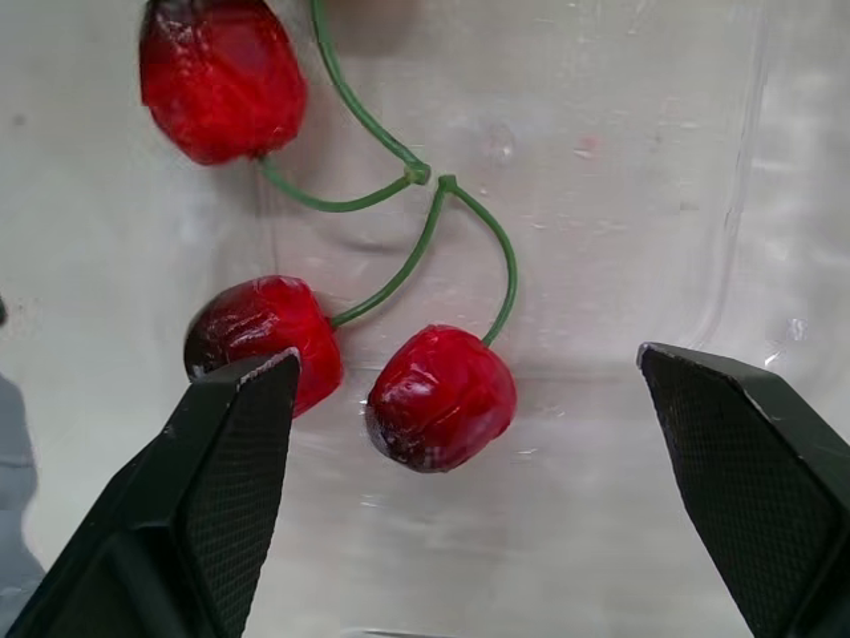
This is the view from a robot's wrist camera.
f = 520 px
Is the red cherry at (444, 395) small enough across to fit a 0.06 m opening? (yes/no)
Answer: Yes
